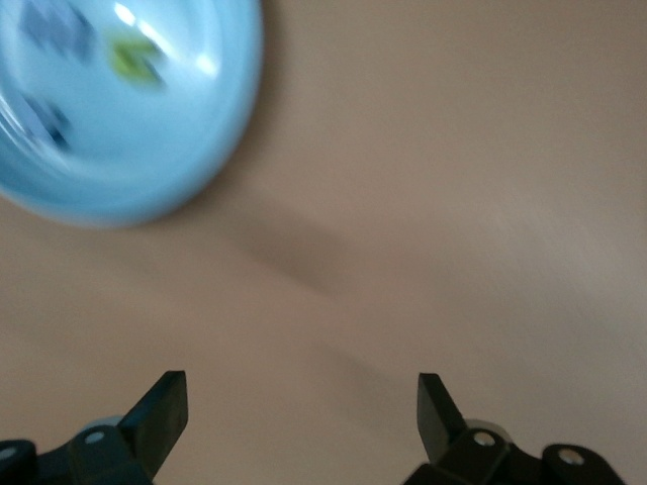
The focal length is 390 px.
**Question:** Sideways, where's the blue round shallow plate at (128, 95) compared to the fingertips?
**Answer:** 10.3 centimetres left

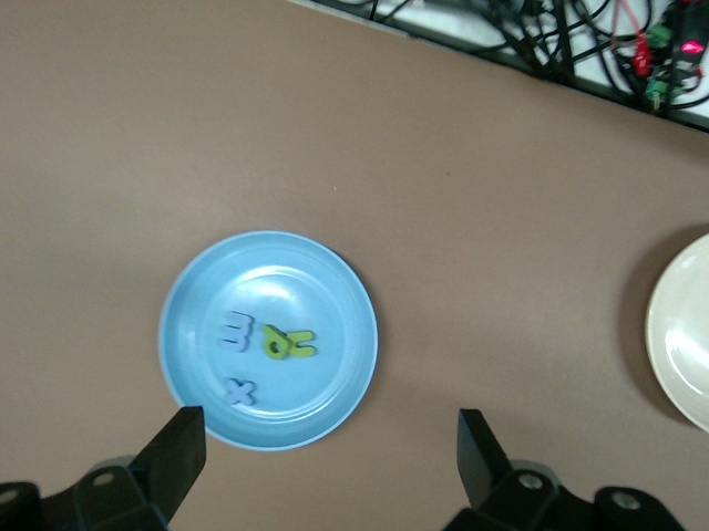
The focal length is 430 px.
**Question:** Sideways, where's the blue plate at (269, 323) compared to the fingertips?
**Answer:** 7.4 centimetres left

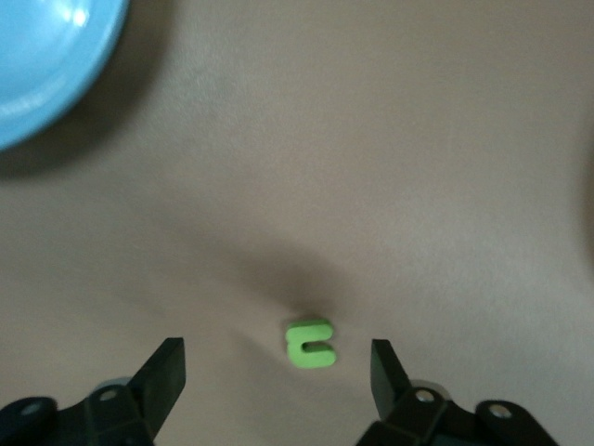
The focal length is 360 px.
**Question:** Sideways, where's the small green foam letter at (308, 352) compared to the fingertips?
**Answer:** 1.5 centimetres right

